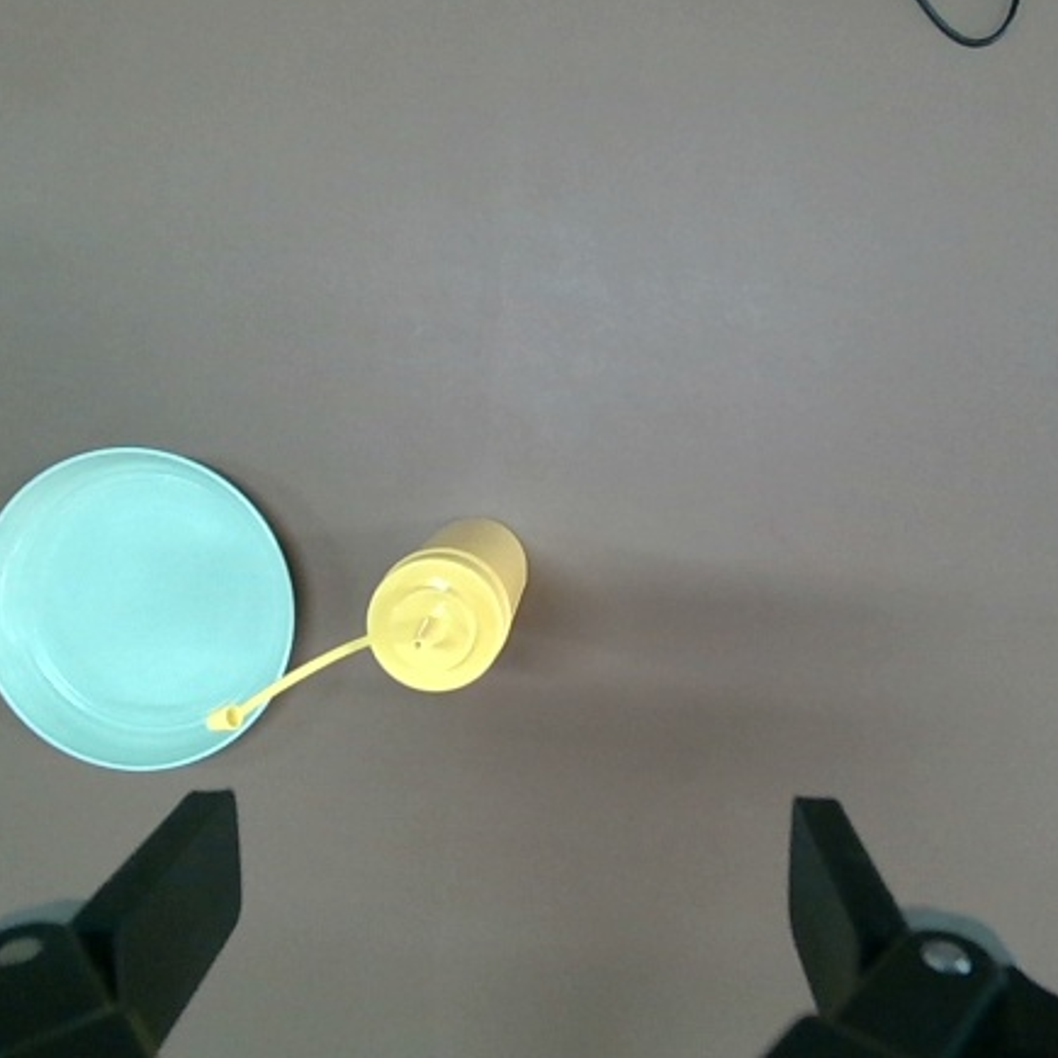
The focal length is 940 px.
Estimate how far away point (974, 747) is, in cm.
58.2
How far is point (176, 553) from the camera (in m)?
0.583
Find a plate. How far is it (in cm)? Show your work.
Position in the image: (132, 584)
Endpoints: (24, 719), (244, 499)
Apparent size = sqrt((244 - 24)^2 + (719 - 499)^2) = 311 px
Actual size ≈ 19.4 cm
Depth = focal length * actual size / apparent size = 940 * 19.4 / 311 = 58.6 cm
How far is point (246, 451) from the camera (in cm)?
58.5
